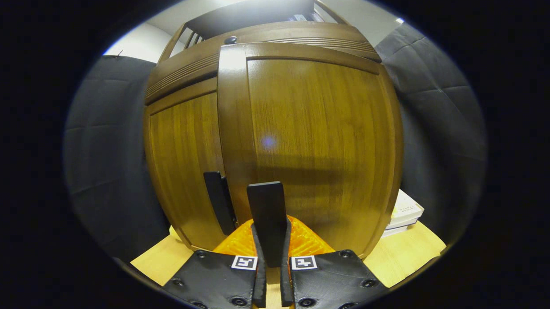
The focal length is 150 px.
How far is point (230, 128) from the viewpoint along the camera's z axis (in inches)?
6.18

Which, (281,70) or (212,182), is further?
(212,182)

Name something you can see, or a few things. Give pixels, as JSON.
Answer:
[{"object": "flat white box", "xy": [404, 213]}]

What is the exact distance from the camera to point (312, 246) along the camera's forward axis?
7.6 centimetres

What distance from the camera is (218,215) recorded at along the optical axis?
20.4 cm

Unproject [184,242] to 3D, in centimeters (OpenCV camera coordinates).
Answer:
(-28.8, 31.5, 30.4)

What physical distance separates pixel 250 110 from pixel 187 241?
45.6cm

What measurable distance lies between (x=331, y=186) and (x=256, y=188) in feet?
0.40

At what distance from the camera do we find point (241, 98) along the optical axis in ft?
0.52

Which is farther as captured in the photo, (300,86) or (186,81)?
(186,81)

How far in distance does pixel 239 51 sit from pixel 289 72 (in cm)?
8.1

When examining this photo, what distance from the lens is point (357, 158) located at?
0.17m

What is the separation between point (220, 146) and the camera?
219mm

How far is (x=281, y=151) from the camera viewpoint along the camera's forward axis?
0.585ft

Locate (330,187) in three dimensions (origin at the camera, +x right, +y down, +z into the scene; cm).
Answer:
(7.9, 5.2, 18.6)

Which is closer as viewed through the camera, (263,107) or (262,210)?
(262,210)

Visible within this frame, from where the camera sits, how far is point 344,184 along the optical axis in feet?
0.60

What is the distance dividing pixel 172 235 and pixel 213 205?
1.634 ft
